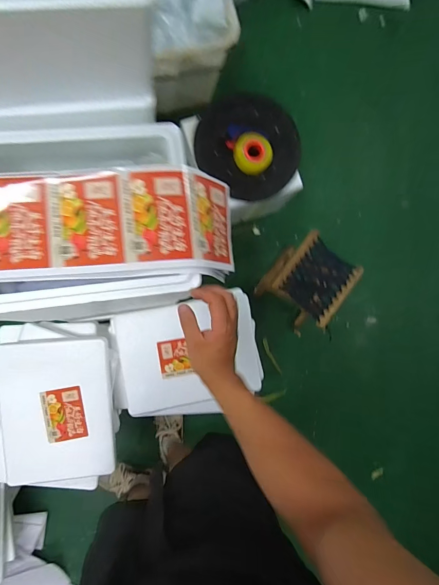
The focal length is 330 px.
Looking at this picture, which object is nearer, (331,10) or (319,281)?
(319,281)

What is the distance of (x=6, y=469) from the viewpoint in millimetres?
741

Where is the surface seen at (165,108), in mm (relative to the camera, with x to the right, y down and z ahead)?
(-214, -706, 1320)

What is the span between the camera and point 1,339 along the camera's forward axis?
0.858 metres

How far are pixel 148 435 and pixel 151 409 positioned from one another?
0.555 metres

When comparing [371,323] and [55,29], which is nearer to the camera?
[55,29]

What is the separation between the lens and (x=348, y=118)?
1.696 metres

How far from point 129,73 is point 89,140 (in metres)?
0.112

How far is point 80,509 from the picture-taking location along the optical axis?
4.149 feet

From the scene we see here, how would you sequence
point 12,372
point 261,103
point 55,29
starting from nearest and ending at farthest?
point 55,29, point 12,372, point 261,103

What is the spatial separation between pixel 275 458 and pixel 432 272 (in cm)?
163.8

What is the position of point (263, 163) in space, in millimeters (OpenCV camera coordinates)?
(149, -441, 1190)

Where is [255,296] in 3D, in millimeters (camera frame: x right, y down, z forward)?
(153, 26, 1467)

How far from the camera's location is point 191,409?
2.718 feet

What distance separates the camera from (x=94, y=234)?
46.1 centimetres

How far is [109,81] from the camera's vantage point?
1.574ft

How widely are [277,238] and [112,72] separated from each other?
108.6cm

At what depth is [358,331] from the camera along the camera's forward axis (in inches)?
61.04

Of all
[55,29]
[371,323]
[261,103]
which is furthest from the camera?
[371,323]

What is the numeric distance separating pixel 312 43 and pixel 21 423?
1.975 meters

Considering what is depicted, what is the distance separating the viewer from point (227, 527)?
1.450ft

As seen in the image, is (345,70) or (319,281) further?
(345,70)

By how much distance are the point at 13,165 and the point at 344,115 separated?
165.0 centimetres
